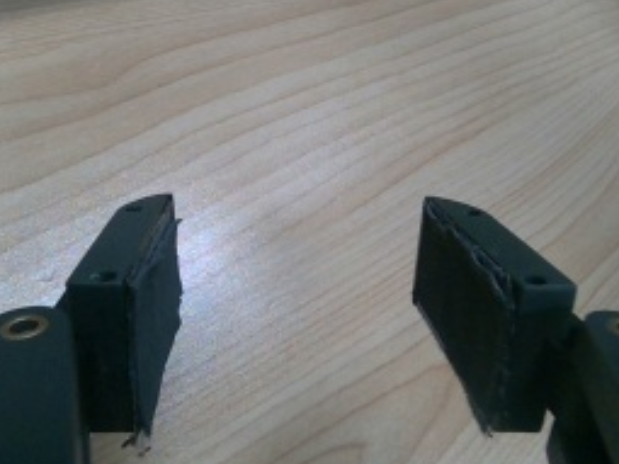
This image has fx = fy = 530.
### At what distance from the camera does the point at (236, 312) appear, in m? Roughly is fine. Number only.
0.13

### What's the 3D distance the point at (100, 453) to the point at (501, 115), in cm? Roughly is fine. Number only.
20

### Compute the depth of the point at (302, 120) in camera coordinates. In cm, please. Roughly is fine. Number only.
18

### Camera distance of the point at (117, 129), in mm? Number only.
146

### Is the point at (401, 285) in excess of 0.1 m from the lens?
Yes.

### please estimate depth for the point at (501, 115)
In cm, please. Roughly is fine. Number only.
23

